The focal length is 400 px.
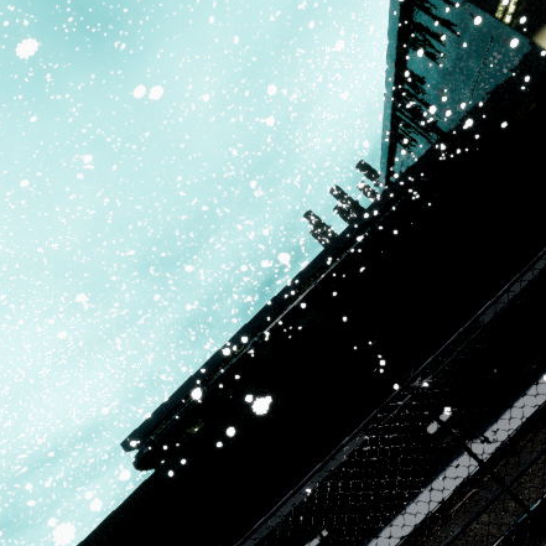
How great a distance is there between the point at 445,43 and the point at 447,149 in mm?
7165

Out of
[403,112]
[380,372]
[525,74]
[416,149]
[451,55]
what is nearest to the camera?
[380,372]

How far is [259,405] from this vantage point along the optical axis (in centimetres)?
359

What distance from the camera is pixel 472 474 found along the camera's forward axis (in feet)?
18.7

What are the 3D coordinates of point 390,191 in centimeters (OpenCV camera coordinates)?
(808, -544, 2724)

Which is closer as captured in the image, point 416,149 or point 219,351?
point 219,351

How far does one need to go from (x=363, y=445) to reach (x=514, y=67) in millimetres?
20889

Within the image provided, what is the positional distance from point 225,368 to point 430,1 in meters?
23.8

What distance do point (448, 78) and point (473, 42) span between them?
3.23 meters

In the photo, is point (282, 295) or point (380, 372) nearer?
point (380, 372)

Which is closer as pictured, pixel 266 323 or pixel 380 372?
pixel 380 372

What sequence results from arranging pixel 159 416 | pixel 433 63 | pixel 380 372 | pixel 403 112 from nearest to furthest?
pixel 380 372, pixel 433 63, pixel 159 416, pixel 403 112

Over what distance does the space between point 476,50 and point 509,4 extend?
111 inches

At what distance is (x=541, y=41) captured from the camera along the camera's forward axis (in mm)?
17499

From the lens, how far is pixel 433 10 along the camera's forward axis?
2157cm

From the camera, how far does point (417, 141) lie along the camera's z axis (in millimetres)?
31722

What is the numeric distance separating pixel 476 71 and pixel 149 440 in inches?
1164

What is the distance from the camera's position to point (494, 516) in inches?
184

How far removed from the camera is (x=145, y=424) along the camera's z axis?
26709 mm

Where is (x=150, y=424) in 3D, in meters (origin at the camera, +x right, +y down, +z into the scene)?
(-8.30, 10.39, 26.63)

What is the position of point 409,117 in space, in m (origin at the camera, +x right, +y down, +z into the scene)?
(9.91, -11.15, 29.19)

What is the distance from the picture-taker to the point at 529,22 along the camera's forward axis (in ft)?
58.6

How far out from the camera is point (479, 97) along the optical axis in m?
23.1
